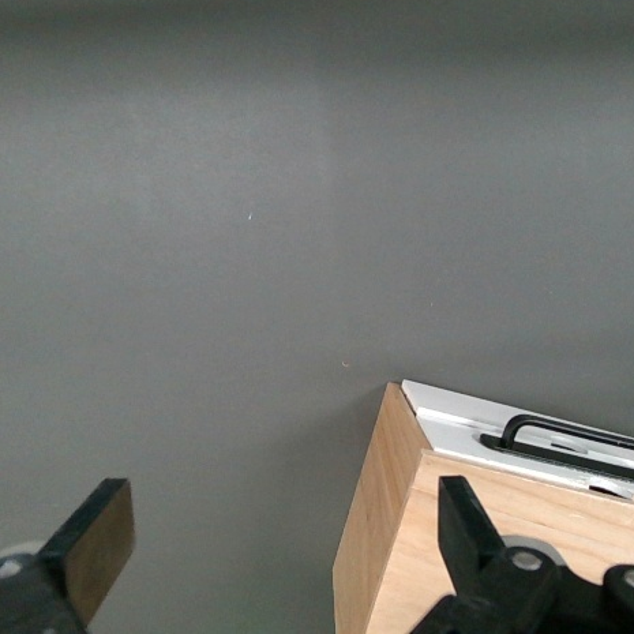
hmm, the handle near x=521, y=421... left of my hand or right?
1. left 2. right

2

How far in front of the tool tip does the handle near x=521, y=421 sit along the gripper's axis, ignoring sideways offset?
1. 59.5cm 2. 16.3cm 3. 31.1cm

3

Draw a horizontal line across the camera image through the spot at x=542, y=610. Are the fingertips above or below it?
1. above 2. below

1

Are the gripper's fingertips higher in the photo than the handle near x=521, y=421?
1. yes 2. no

2

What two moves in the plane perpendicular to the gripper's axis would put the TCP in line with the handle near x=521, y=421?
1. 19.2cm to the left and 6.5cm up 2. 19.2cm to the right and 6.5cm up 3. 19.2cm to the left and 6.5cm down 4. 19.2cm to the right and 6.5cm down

4

